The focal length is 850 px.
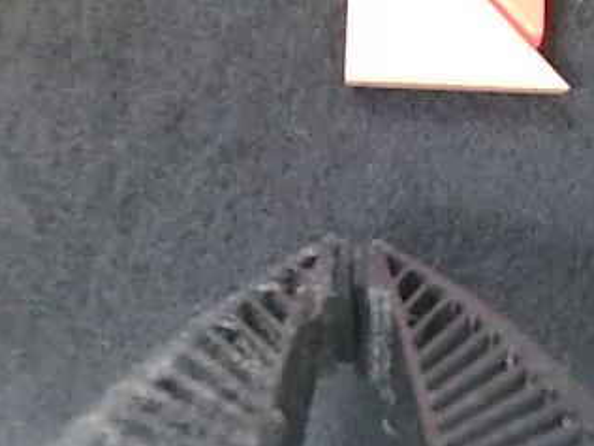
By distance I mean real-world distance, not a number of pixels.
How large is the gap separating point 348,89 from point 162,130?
0.030m

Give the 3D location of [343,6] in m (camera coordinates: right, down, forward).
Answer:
(0.007, -0.035, 0.136)

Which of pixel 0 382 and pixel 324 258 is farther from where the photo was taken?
pixel 0 382

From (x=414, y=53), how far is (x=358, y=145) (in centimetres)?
1.7

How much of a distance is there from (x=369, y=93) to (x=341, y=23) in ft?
0.040

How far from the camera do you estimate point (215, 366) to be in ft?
0.321

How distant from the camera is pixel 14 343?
0.462 feet

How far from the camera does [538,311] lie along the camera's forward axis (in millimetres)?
134

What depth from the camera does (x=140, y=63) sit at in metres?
0.139

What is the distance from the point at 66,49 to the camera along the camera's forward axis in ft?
0.457

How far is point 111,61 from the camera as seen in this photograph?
0.456 feet

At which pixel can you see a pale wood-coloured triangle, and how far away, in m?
(427, 15), 0.128 m

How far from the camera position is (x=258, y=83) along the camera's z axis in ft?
0.449

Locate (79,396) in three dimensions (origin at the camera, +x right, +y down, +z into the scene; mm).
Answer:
(-33, 26, 140)

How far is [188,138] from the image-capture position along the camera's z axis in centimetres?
13.8
